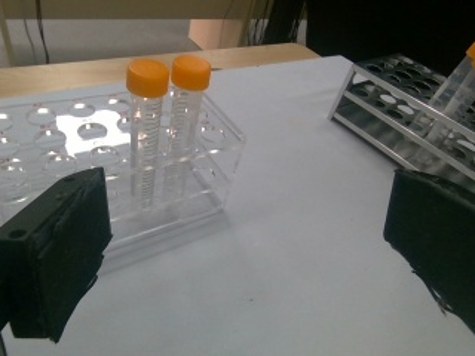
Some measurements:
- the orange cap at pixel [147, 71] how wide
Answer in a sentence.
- The orange cap at pixel [147, 71] is roughly 2.0 cm across.
